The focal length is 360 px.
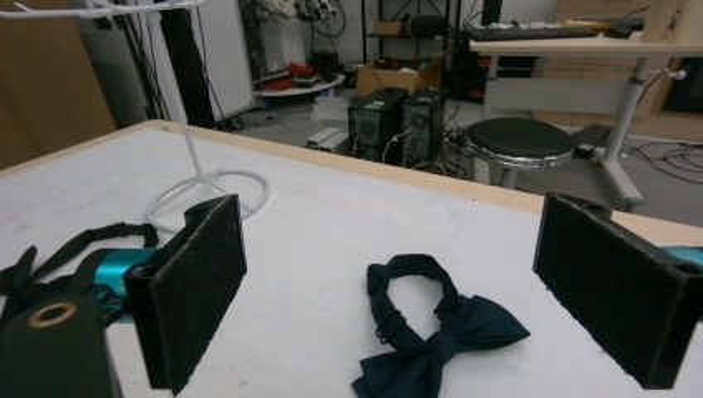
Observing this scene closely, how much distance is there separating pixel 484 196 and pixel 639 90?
1.547 metres

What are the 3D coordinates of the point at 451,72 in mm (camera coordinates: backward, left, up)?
(-2751, -769, 966)

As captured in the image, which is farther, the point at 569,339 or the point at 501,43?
the point at 501,43

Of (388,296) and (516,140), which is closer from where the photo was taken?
(388,296)

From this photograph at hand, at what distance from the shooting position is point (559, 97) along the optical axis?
1663 millimetres

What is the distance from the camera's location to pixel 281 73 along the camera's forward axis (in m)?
2.876

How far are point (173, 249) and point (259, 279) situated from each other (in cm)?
24.7

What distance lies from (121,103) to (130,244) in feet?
7.116

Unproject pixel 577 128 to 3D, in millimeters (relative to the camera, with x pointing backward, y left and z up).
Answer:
(-2217, -1403, 433)

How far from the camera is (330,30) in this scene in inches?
127.68

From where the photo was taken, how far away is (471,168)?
70.92 inches

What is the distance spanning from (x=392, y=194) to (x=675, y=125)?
2425 mm

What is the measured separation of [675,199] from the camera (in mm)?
1535

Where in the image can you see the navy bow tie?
[431,330]

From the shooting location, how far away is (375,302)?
25.9cm

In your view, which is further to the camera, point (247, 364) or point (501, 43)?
point (501, 43)

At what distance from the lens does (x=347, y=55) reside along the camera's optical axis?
330.0 cm

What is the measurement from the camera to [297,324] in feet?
0.869
